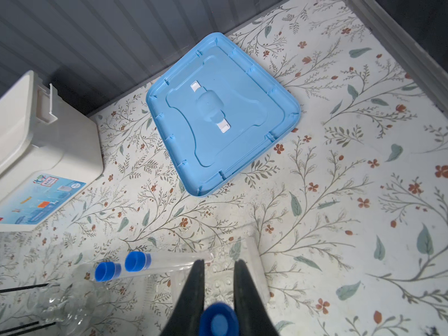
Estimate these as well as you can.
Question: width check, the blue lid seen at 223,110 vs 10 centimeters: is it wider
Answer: yep

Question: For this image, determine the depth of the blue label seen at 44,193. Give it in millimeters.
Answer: 421 millimeters

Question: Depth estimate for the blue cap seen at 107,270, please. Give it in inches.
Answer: 6.9 inches

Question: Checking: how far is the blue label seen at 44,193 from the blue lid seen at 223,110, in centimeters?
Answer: 43.3 centimeters

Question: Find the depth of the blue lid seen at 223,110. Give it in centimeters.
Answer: 38.7 centimeters

